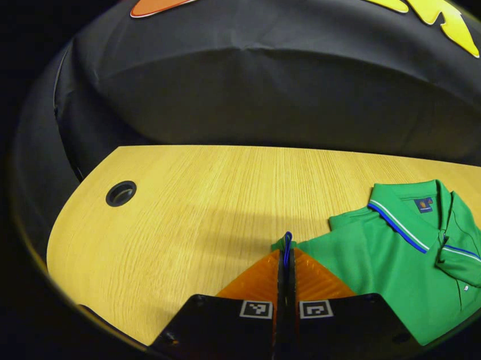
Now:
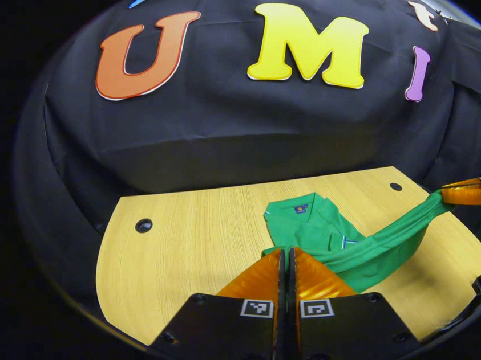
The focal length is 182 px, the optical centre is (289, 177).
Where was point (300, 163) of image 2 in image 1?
[414, 132]
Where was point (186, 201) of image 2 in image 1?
[213, 162]
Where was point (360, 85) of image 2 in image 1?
[477, 55]
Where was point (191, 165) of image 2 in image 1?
[236, 97]
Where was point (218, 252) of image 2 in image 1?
hidden
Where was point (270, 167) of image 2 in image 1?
[374, 126]
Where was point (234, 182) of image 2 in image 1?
[307, 142]
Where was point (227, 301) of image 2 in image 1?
on the gripper
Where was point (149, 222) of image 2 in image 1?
[132, 187]
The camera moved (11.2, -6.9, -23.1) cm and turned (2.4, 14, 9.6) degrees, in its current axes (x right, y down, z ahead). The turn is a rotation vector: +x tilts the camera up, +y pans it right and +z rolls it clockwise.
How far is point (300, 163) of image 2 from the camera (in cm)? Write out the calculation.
Same point in image 1: (414, 132)
Lens distortion: too large to triangulate
Estimated depth ≈ 56.5 cm
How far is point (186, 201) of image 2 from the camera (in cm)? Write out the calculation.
Same point in image 1: (213, 162)
Lens distortion: too large to triangulate
Estimated depth ≈ 45.7 cm
